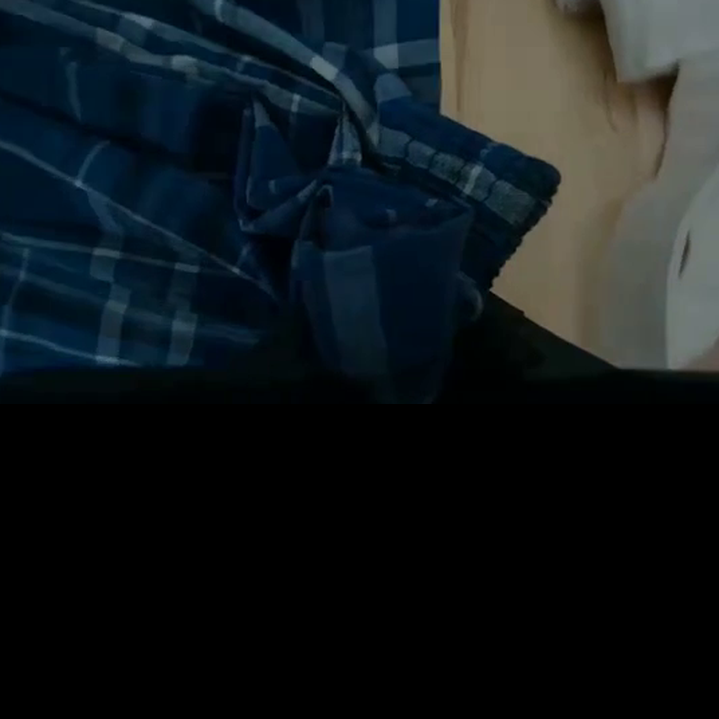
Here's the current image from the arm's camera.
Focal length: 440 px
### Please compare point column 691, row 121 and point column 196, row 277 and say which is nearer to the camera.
point column 196, row 277

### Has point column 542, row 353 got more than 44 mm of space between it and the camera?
yes

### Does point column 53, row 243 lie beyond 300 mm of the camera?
no

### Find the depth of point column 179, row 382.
35 mm

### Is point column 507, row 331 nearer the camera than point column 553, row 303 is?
yes

